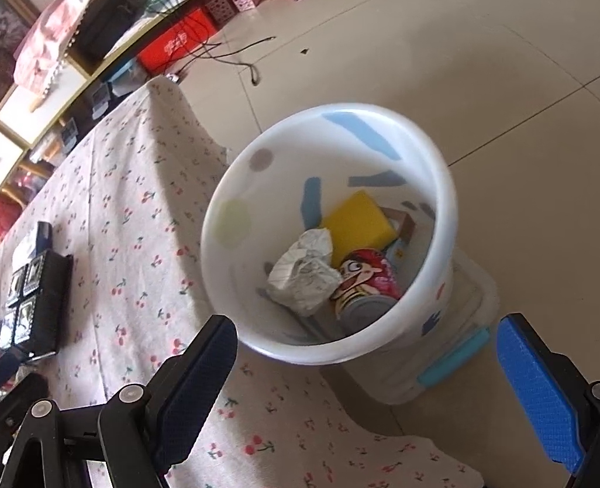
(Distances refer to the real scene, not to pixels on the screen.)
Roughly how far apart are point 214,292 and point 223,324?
148mm

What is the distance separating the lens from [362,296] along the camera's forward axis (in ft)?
0.846

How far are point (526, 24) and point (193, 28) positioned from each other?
1.016m

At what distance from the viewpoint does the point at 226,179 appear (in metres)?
0.286

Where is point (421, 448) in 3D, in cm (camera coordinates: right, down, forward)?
(10.3, 19.2, 28.2)

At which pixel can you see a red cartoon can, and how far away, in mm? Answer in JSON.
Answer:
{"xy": [369, 284], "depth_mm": 268}

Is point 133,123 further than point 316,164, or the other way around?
point 133,123

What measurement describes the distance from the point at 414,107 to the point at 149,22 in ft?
2.868

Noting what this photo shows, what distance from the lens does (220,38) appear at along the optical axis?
103.7cm

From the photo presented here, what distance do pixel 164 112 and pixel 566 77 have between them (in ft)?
2.264

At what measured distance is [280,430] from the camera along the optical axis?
209 mm

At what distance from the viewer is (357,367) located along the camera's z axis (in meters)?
0.363

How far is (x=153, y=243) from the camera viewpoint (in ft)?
0.941

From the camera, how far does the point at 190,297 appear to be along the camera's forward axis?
0.247 m

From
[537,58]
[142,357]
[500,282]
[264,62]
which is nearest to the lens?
[142,357]

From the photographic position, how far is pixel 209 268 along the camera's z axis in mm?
263

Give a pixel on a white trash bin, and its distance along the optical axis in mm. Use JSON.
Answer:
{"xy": [243, 254], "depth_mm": 303}

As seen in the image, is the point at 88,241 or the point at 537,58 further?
the point at 537,58

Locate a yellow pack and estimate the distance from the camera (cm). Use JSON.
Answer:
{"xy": [360, 228], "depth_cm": 34.0}

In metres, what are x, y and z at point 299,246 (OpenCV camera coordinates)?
(-0.001, 0.002, 0.307)

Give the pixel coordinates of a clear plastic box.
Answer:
[459, 325]
